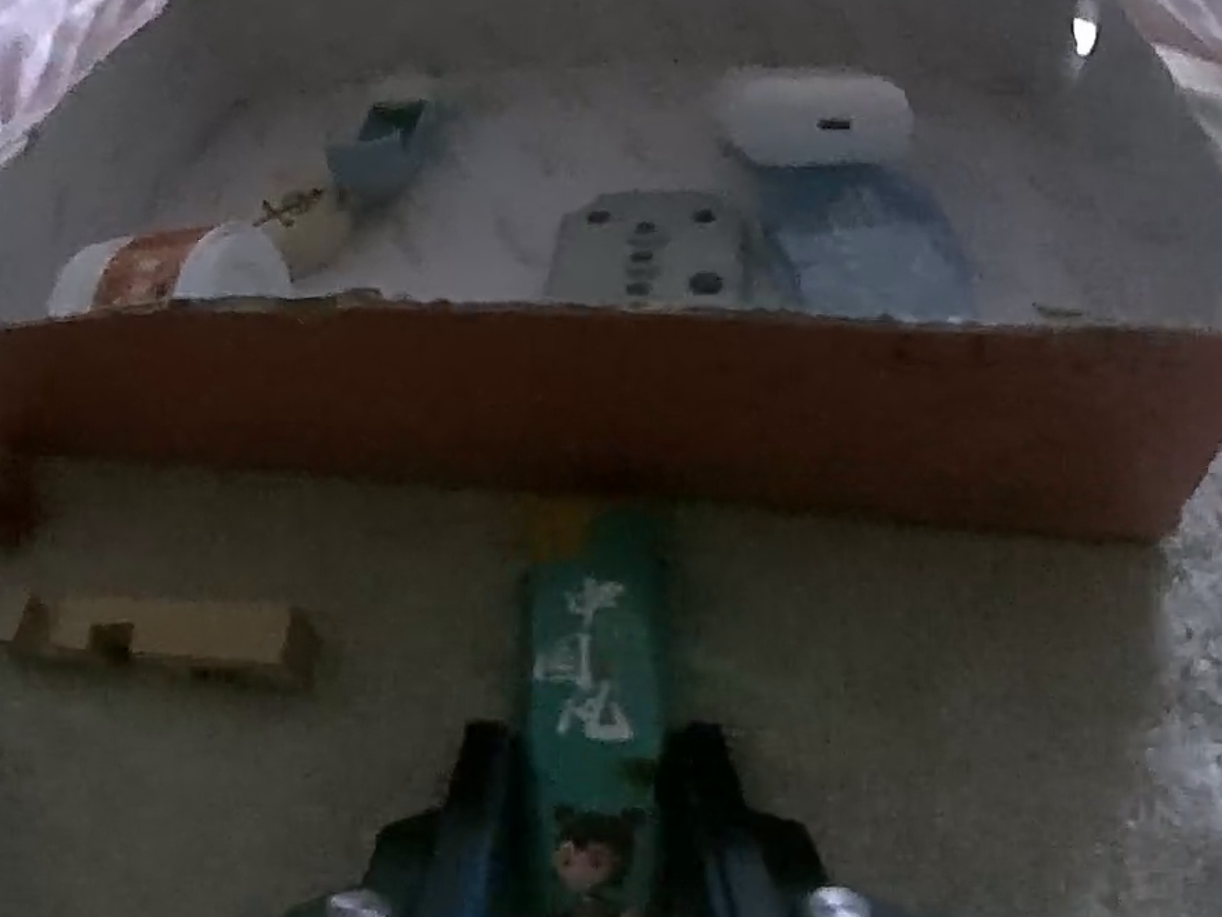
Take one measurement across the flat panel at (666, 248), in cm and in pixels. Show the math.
Actual size: about 4.3 cm
Opposite edges: (553, 248), (748, 248)
Size in pixels = 748 - 553 = 195 px
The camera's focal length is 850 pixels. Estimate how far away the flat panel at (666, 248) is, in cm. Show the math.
Depth = focal length * actual size / size in pixels = 850 * 4.3 / 195 = 18.7 cm
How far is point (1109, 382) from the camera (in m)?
0.10
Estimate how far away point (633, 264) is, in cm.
17.1
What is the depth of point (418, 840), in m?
0.10
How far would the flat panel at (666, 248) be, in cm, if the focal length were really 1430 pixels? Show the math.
Depth = focal length * actual size / size in pixels = 1430 * 4.3 / 195 = 31.5 cm
